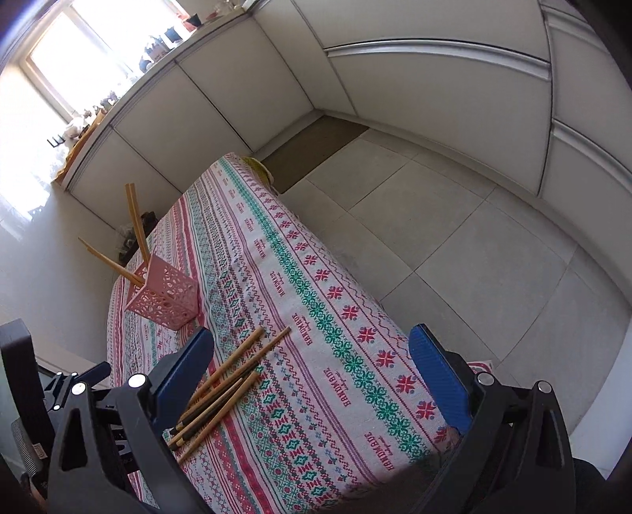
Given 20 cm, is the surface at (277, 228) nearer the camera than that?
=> No
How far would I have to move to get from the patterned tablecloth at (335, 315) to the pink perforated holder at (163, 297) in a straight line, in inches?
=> 9.3 in
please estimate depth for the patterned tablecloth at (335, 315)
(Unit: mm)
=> 224 mm
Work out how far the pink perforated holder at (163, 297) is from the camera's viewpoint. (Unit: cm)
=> 28.8 cm
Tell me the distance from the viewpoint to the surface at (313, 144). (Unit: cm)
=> 103.7 cm
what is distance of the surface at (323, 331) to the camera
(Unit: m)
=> 0.223 m
